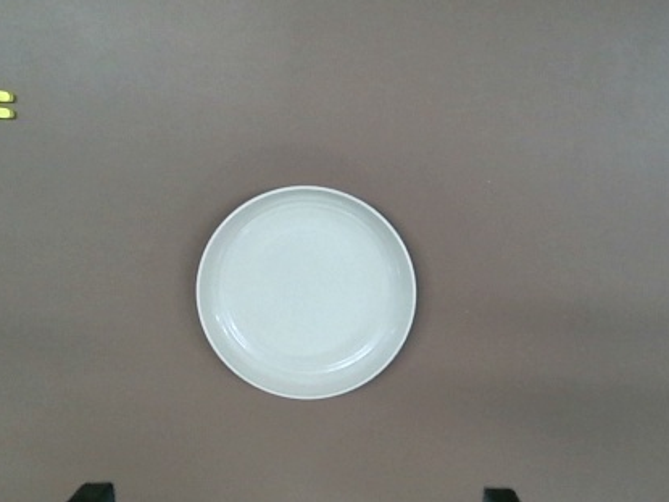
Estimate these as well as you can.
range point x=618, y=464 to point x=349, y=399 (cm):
27.7
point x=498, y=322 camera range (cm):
58.7
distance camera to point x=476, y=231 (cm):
57.3
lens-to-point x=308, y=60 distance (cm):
55.2
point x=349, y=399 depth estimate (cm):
60.5
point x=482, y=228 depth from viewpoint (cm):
57.2
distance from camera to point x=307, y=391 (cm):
58.7
